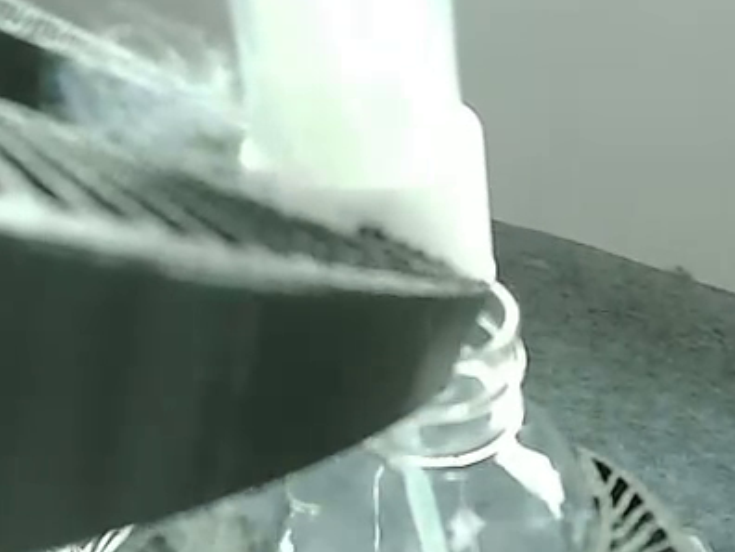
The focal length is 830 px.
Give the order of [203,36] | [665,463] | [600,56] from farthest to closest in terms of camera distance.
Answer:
[203,36] → [600,56] → [665,463]

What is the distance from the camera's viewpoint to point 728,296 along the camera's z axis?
43.6cm

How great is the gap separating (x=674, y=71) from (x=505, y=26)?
0.088 m

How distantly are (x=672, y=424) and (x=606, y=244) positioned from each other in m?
0.147

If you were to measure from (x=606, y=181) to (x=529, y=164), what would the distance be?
42 mm

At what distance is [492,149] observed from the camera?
18.42 inches

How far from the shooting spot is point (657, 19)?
40.6 cm

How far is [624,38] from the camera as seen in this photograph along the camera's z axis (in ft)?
1.363

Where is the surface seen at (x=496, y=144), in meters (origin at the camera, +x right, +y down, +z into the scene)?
(0.072, -0.073, 0.466)

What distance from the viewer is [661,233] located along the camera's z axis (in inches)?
17.71

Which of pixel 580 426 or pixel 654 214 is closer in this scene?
pixel 580 426

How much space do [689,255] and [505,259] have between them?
100 millimetres

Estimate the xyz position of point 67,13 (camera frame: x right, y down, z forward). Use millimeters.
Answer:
(-189, -165, 543)

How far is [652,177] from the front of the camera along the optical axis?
1.439 feet

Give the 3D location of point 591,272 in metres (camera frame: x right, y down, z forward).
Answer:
(0.119, -0.002, 0.443)

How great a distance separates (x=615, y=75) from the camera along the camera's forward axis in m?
0.425

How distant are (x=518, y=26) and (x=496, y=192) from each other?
0.092 metres

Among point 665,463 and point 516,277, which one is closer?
point 665,463

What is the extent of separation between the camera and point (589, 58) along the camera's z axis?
16.78 inches

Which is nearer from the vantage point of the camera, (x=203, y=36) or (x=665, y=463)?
(x=665, y=463)

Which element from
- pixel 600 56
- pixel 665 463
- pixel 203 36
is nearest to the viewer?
pixel 665 463

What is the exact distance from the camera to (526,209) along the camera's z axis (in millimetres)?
475

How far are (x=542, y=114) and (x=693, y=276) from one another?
4.74 inches
